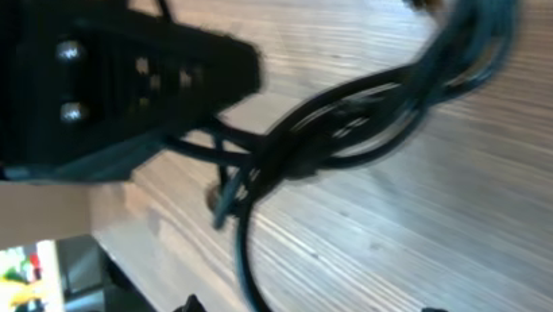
In this image, the surface at 412,264 is behind the surface at 540,126 by roughly 3.0 in.
From the viewpoint of this photo, the surface at 546,227 is 8.2 in away.
The surface at 412,264 lies at a distance from the surface at 158,251 of about 17.6 in.
From the surface at 475,99 to the surface at 540,126 it is 1.4 in.
The surface at 269,7 is more remote from the camera than the surface at 475,99 by 4.8 in.
The z-distance from the camera to the surface at 158,251 is 25.2 in.
Measured from the camera, the surface at 406,43 is 10.1 in away.
